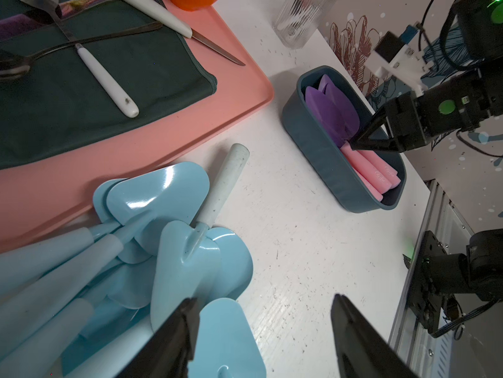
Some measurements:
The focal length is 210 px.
Straight-line range from the fingertips to the dark blue storage box at (320, 153): 27 cm.
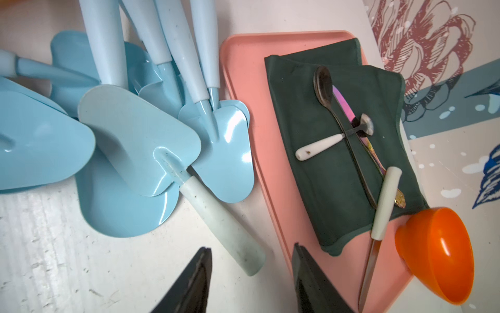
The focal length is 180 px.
Straight-line range from the fingertips to the single pink tray at (243, 68): 20 cm.
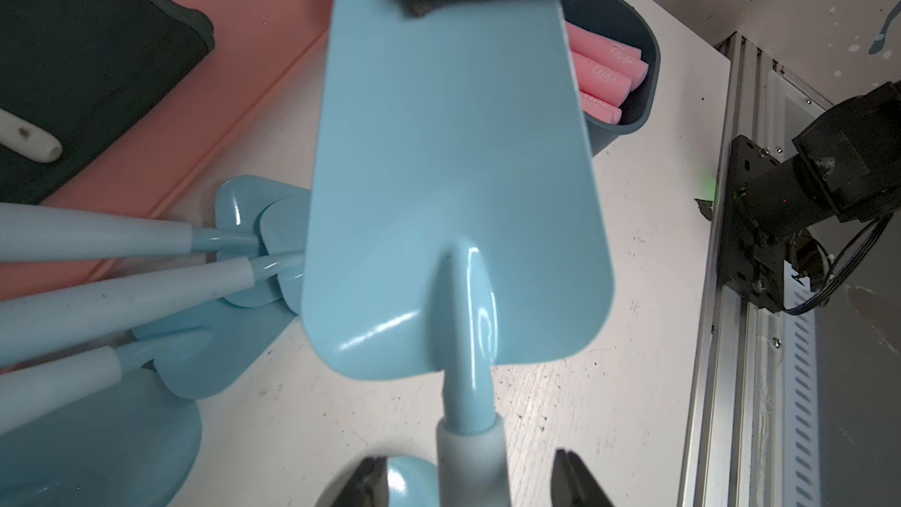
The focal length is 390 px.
Straight-line range from the fingertips to the held shovel at (453, 177): 7 cm.
